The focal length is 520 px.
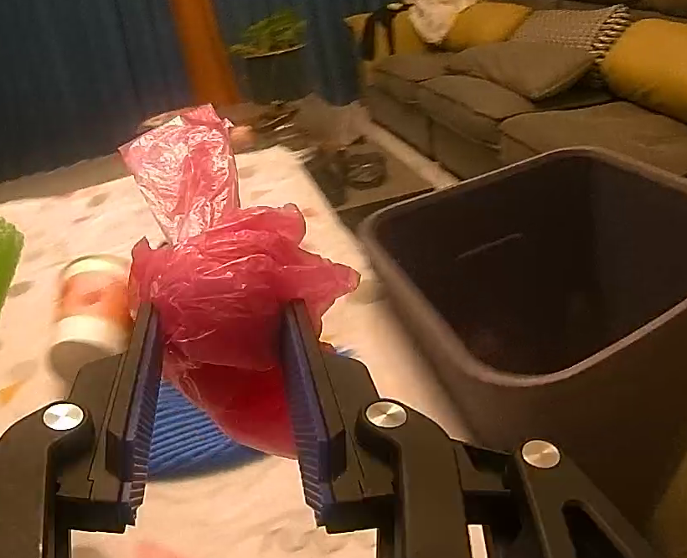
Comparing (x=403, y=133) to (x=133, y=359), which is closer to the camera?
(x=133, y=359)

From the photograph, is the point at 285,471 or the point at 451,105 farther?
the point at 451,105

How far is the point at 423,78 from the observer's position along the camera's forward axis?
2083 millimetres

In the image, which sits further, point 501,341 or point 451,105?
point 451,105

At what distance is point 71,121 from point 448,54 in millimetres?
2372

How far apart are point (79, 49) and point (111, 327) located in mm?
3186

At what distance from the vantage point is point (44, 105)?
280.2 centimetres

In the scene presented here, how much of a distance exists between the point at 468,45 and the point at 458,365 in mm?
2380

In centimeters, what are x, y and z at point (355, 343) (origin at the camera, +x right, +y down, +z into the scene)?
(0.9, 4.4, 34.8)

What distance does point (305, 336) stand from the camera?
10.6 centimetres

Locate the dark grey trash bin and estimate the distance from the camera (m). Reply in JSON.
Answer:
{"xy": [559, 266], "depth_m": 0.449}

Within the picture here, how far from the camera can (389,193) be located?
113.0cm

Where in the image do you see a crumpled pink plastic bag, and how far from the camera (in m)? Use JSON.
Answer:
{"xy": [224, 266], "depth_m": 0.116}

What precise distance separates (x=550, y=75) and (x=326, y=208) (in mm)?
1438

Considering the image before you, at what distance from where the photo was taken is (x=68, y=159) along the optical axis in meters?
3.011

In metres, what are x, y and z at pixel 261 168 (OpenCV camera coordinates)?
(-0.105, -0.143, 0.658)

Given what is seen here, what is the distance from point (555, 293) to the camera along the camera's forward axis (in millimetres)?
456

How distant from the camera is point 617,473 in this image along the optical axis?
0.936 ft

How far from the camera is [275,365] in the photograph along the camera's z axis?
0.392ft
